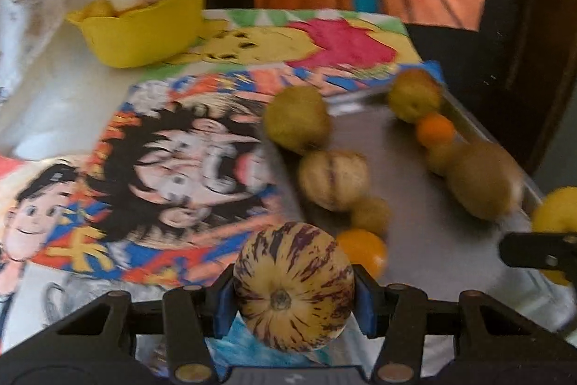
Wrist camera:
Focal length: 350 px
Question: The striped fruit located at 292,274 — how wide is it in reality?
1. 8.7 cm
2. 4.3 cm
Answer: 2. 4.3 cm

